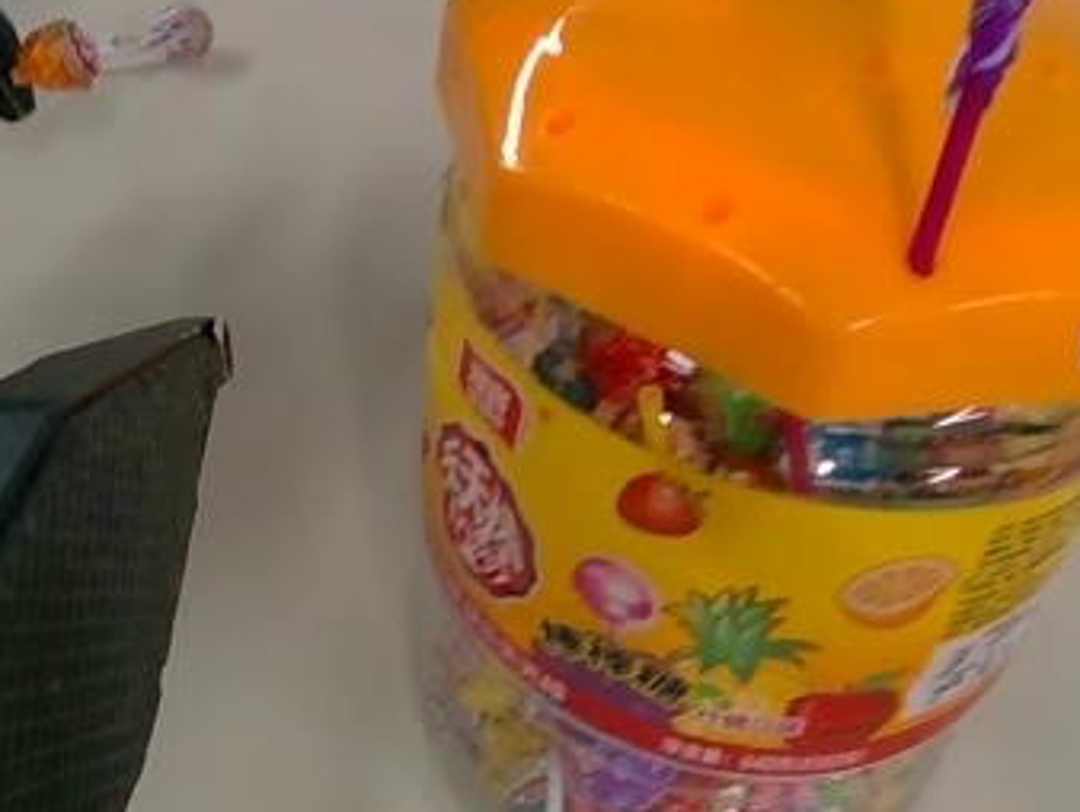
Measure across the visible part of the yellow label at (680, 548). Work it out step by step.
True size ~ 12.4 cm
Endpoints: (425, 466), (1008, 655)
Size in pixels = sqrt((1008 - 425)**2 + (655 - 466)**2) = 613 px
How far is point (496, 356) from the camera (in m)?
0.22
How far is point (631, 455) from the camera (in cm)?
20.9
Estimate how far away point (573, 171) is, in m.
0.19
